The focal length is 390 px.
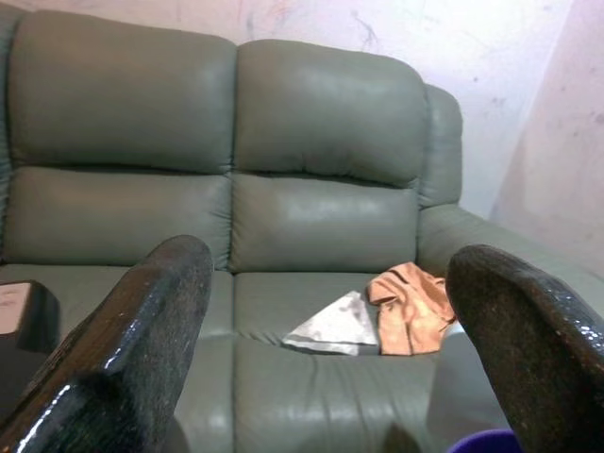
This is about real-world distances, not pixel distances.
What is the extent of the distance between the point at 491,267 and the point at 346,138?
3.004 ft

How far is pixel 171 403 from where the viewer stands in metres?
0.08

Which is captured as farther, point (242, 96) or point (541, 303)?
point (242, 96)

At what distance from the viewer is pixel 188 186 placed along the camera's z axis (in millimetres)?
928

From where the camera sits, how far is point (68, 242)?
85.0cm

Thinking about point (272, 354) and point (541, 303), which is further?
point (272, 354)

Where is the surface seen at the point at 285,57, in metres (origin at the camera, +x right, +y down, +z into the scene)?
(-0.051, -0.418, 0.943)

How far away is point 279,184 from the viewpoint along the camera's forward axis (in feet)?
3.21

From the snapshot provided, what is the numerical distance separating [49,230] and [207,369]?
1.672 feet

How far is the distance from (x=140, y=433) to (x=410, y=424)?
0.64m

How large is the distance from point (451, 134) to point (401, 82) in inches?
9.34

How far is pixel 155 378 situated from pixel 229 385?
607mm

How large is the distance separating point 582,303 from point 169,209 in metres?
0.91

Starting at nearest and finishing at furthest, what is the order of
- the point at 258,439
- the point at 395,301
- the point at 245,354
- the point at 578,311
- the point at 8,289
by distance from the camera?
the point at 578,311, the point at 8,289, the point at 258,439, the point at 245,354, the point at 395,301

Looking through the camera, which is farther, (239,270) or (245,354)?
(239,270)

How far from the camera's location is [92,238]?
0.86 metres

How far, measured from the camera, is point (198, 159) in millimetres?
924

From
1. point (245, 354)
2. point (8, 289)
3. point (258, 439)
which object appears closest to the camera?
point (8, 289)

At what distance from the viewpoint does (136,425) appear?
0.06m

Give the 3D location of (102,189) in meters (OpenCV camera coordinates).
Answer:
(-0.473, -0.084, 0.881)

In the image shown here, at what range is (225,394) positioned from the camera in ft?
1.98

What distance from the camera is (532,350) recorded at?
6.9cm

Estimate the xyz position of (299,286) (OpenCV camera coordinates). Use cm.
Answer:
(-1.5, 14.4, 90.1)
